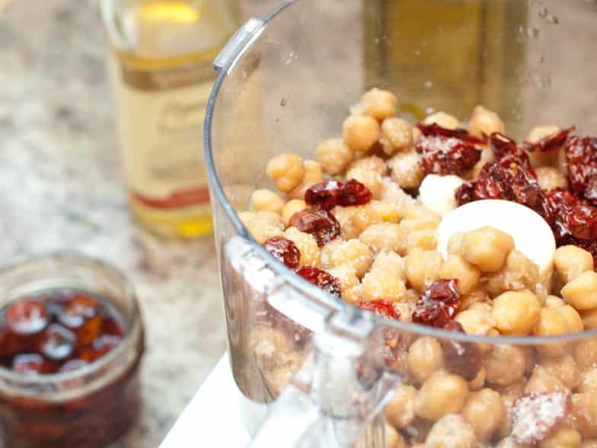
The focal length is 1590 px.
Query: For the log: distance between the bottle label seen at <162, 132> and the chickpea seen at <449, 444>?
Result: The 3D distance between the bottle label seen at <162, 132> and the chickpea seen at <449, 444> comes to 26.8 cm.
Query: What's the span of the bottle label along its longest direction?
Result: From one end to the other, the bottle label is roughly 5.6 cm.
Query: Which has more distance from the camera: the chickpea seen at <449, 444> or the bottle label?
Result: Between the bottle label and the chickpea seen at <449, 444>, the one lying at greater depth is the bottle label.
